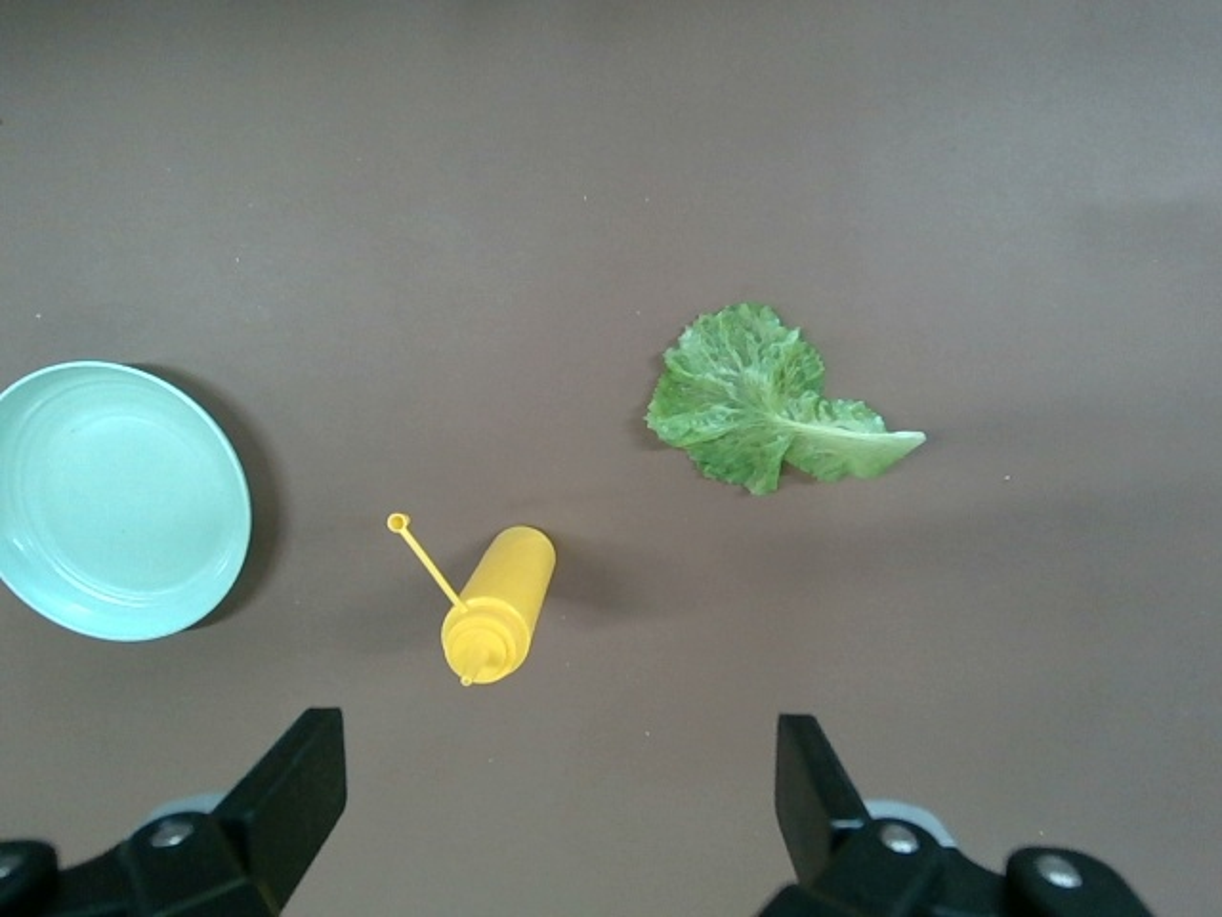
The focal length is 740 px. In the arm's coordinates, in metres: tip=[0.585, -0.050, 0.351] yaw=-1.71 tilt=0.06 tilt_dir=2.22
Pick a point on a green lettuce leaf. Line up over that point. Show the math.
Green lettuce leaf: pixel (739, 402)
Going straight down, the gripper lands at: (617, 466)
Offset right in the picture ≈ 0.082 m
Offset up in the picture ≈ 0.045 m
Picture right, in the arm's axes = (cos(yaw), sin(yaw)) = (cos(-1.71), sin(-1.71)) = (-0.139, -0.990)
Picture up, in the arm's axes = (-sin(yaw), cos(yaw)) = (0.990, -0.139)
Move = offset right × picture right + offset up × picture up = 0.082 × (-0.139, -0.990) + 0.045 × (0.990, -0.139) = (0.033, -0.087) m
New position = tip + move = (0.585, -0.050) + (0.033, -0.087) = (0.618, -0.137) m
Distance to move = √(0.033² + (-0.087)²) = 0.093 m
Lined up before the move (within 0.02 m)? 0.093 ≥ 0.02, so no
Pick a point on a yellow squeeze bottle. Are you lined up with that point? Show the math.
Yellow squeeze bottle: pixel (493, 616)
Going straight down, the gripper lands at: (617, 466)
Offset right in the picture ≈ -0.061 m
Offset up in the picture ≈ -0.055 m
Picture right, in the arm's axes = (cos(yaw), sin(yaw)) = (cos(-1.71), sin(-1.71)) = (-0.139, -0.990)
Picture up, in the arm's axes = (-sin(yaw), cos(yaw)) = (0.990, -0.139)
Move = offset right × picture right + offset up × picture up = -0.061 × (-0.139, -0.990) + (-0.055) × (0.990, -0.139) = (-0.046, 0.068) m
New position = tip + move = (0.585, -0.050) + (-0.046, 0.068) = (0.539, 0.018) m
Distance to move = √((-0.046)² + 0.068²) = 0.082 m
Lined up (within 0.02 m)? 0.082 ≥ 0.02, so no
